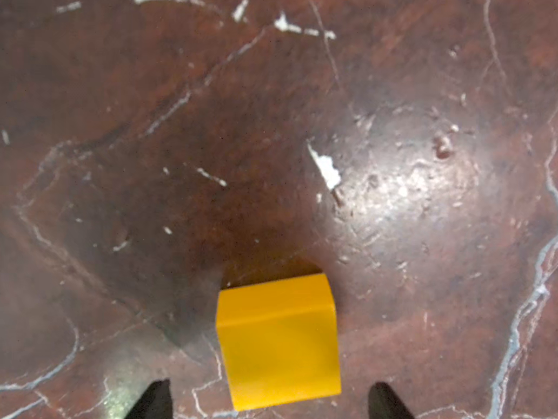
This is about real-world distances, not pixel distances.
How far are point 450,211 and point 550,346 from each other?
0.065 m

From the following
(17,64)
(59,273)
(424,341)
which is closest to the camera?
(17,64)

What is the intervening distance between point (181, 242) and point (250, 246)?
0.018 m

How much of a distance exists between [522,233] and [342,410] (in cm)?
7.9

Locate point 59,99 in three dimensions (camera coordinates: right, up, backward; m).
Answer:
(-0.050, 0.023, -0.081)

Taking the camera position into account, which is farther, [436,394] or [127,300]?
[436,394]

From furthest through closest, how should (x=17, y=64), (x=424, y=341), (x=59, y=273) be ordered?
1. (x=424, y=341)
2. (x=59, y=273)
3. (x=17, y=64)

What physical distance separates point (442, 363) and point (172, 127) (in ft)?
0.360

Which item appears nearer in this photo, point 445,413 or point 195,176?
point 195,176

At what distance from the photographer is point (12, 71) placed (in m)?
0.078

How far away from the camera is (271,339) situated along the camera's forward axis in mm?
94

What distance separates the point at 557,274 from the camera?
0.368 feet

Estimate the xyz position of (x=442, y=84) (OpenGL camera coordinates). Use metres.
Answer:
(0.039, 0.028, -0.087)

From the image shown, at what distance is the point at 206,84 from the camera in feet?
0.270

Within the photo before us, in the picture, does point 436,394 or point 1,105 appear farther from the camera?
point 436,394

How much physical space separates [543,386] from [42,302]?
166mm

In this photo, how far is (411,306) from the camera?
0.112m

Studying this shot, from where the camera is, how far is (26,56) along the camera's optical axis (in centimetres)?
7.7

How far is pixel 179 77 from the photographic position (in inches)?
3.20

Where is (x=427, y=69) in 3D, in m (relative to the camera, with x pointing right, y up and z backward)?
(0.035, 0.031, -0.085)

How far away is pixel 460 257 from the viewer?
0.107 meters

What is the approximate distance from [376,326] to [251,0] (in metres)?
0.092

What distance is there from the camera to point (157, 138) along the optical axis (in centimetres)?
8.6
